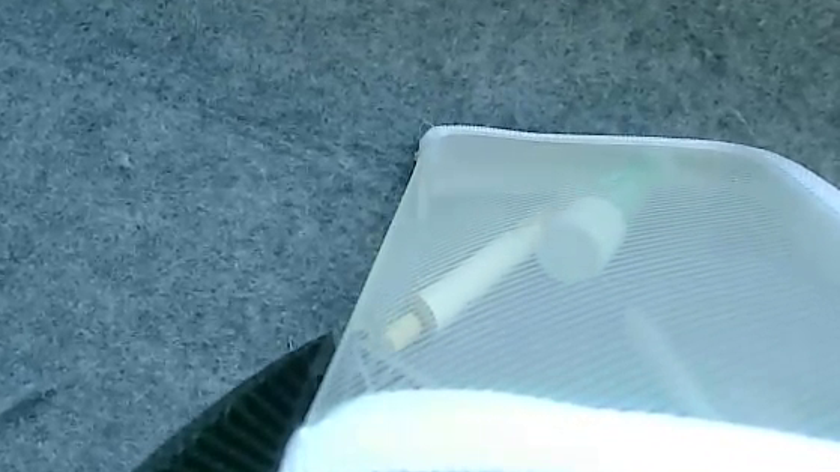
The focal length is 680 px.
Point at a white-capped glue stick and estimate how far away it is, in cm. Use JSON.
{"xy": [444, 299], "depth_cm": 25.5}
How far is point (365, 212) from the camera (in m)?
0.276
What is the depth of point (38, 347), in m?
0.274
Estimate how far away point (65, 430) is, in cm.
26.9
